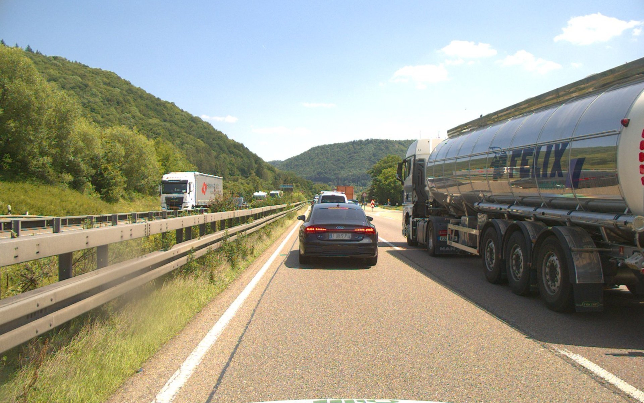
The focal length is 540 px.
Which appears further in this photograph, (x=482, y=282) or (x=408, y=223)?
(x=408, y=223)

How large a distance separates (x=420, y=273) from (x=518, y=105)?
12.8 ft

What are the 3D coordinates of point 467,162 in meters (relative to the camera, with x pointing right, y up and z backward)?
(3.34, 0.82, -12.89)

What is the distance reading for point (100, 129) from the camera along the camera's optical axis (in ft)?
235

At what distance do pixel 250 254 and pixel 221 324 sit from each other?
23.2 feet

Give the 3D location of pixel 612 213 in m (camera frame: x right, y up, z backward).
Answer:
(3.73, -0.19, -7.08)

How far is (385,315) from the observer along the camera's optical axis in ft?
24.0

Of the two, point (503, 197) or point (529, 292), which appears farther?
point (503, 197)

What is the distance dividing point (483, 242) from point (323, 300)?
4191 millimetres

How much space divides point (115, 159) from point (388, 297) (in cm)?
6439

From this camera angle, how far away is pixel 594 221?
7111 millimetres

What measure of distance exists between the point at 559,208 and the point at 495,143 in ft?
9.28

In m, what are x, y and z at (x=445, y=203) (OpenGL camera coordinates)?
(3.60, -0.15, -16.46)

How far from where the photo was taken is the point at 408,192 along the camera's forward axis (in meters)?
19.2

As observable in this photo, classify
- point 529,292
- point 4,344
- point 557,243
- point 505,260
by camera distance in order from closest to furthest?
point 4,344 → point 557,243 → point 529,292 → point 505,260

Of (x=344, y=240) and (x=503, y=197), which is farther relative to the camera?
(x=344, y=240)

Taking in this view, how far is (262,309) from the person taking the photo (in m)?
7.67

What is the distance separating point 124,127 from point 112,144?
847 cm

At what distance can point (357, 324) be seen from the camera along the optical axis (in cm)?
681

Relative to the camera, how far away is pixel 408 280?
1043 centimetres

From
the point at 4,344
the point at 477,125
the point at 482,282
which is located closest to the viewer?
the point at 4,344

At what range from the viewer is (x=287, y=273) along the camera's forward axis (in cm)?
1128

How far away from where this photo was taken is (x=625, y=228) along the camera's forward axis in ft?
21.2
